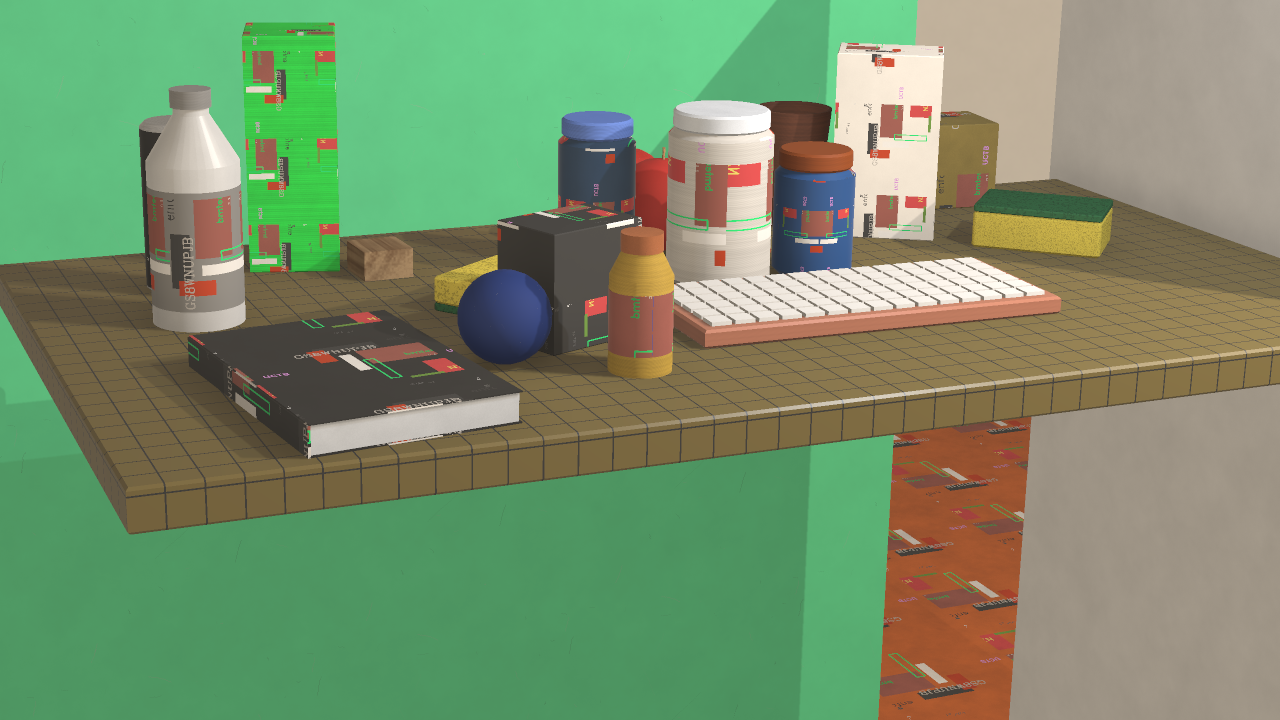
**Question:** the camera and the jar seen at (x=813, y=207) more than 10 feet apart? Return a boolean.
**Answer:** false

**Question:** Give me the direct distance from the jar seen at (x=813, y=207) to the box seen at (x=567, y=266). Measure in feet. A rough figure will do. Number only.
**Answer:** 1

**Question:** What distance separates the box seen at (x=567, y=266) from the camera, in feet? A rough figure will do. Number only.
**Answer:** 5

